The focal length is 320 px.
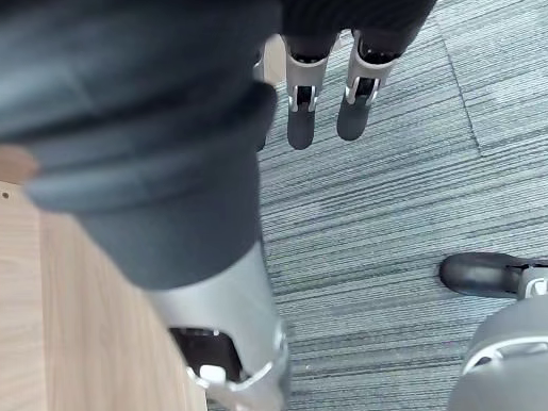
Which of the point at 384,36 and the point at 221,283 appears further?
the point at 384,36

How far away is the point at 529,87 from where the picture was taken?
1.823ft

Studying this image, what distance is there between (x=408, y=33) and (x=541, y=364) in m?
0.175

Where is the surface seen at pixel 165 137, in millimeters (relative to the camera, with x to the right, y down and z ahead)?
(-17, -10, 49)

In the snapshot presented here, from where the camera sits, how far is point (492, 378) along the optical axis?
0.173 meters

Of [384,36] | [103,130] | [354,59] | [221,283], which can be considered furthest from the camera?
[354,59]

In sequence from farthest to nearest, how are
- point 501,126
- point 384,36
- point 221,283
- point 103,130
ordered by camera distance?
point 501,126
point 384,36
point 221,283
point 103,130

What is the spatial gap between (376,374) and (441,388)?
0.325ft

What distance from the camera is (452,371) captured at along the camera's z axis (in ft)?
1.698

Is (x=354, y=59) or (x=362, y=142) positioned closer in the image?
(x=354, y=59)

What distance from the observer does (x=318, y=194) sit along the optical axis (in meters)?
0.635

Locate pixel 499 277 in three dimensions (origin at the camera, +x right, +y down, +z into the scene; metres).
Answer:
(0.339, 0.109, 0.494)

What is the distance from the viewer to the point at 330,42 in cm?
12.5

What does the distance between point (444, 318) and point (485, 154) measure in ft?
0.928

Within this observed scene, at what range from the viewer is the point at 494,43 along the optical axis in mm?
584

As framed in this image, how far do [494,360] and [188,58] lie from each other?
8.57 inches

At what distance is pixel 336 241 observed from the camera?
1.997ft

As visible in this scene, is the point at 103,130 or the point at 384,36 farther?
the point at 384,36

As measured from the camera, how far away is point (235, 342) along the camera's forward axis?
76mm

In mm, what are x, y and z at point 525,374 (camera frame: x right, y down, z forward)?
(127, 85, 163)

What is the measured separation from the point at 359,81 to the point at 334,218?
482mm

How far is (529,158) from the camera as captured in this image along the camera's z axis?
0.537 metres

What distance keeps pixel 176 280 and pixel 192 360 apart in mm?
29
